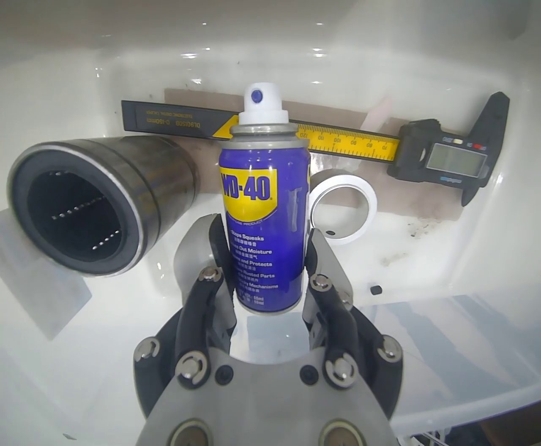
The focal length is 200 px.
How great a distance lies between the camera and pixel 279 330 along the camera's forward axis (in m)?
0.185

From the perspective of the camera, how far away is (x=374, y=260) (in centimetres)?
16.6

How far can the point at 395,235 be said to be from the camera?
0.156m

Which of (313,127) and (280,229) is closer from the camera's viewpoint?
(280,229)

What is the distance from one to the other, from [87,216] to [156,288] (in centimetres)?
10.5

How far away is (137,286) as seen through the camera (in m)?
0.166

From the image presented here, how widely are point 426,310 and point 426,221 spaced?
3.45 inches

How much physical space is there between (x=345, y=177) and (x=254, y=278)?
84mm

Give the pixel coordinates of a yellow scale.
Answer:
(381,148)

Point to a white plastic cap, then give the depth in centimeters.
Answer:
(270, 105), 8.1 centimeters

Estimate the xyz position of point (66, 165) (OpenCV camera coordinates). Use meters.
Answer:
(-0.062, -0.021, 0.059)

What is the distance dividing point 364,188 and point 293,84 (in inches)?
2.96

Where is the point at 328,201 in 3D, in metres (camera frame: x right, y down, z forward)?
(0.043, -0.022, 0.142)

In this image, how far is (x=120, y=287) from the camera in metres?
0.166

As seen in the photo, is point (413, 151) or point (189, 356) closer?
point (189, 356)

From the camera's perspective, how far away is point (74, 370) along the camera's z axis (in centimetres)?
20.2

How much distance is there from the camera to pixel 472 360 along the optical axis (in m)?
0.127

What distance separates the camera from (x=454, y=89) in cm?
11.3
